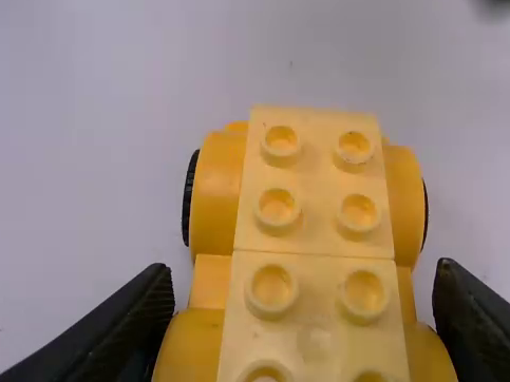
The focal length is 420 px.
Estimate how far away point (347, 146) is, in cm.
9.3
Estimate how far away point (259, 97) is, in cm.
15.7
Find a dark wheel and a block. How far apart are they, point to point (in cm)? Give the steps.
Dark wheel: at (185, 233), depth ≈ 10.7 cm
Block: at (309, 318), depth ≈ 7.3 cm
Offset in the image plane ≈ 3.2 cm
Depth offset = 10.7 - 7.3 = 3.4 cm
Total distance = √(offset in the image plane² + depth offset²) = √(3.2² + 3.4²) = 4.7 cm
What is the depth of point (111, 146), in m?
0.137
